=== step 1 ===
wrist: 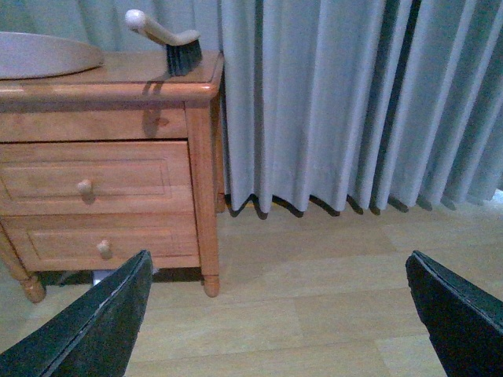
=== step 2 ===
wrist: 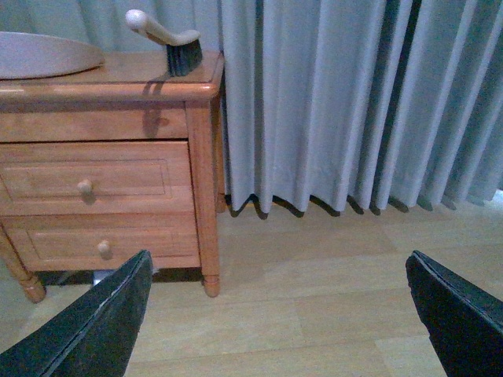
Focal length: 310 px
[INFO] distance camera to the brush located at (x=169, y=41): 51 cm.
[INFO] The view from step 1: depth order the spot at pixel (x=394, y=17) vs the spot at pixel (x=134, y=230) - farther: The spot at pixel (x=394, y=17).
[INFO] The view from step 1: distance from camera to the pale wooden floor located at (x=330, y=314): 74 cm.
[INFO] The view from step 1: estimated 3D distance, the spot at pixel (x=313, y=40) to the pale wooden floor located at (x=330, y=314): 67 cm.
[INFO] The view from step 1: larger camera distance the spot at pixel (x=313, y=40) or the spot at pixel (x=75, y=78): The spot at pixel (x=313, y=40).
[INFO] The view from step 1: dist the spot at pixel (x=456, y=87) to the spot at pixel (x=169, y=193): 80 cm.
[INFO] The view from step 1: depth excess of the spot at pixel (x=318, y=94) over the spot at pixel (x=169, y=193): 24 cm.
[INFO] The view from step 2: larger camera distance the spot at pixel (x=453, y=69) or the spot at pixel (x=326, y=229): The spot at pixel (x=326, y=229).
